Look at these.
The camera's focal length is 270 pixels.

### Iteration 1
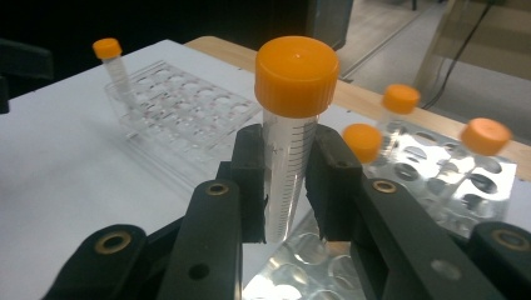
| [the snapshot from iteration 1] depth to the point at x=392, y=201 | 7 centimeters |

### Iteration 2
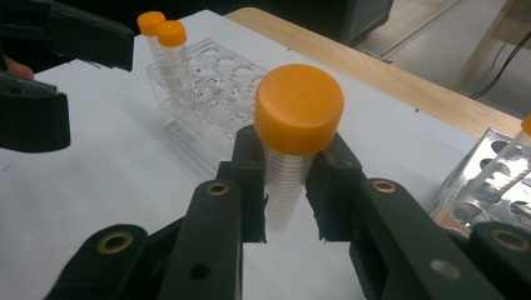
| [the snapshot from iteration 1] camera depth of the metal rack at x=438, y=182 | 19 centimeters |
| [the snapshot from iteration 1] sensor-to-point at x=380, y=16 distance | 276 centimeters |
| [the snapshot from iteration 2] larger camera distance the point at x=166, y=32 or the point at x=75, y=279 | the point at x=166, y=32 |
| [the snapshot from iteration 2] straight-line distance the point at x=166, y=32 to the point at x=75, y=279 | 19 centimeters |
